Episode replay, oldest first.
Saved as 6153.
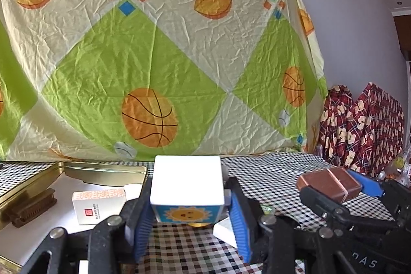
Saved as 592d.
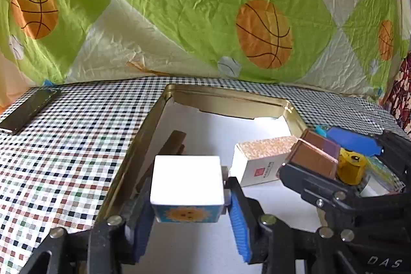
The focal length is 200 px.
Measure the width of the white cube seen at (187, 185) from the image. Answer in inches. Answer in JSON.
{"result_in": 1.5}
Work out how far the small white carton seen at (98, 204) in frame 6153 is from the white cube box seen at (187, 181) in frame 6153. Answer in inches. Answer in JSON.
{"result_in": 7.6}
